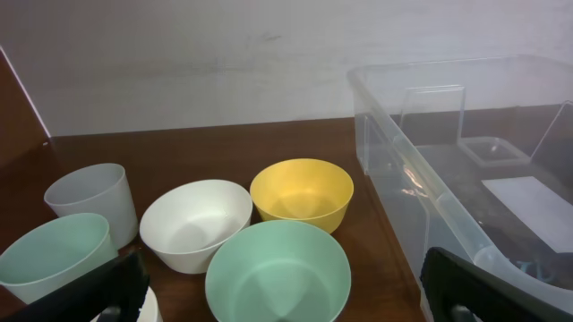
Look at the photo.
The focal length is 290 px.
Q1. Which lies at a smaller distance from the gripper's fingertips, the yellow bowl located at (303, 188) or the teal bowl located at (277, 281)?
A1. teal bowl

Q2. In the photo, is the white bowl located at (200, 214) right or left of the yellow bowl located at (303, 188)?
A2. left

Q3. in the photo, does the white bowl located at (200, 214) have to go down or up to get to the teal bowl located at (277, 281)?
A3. down

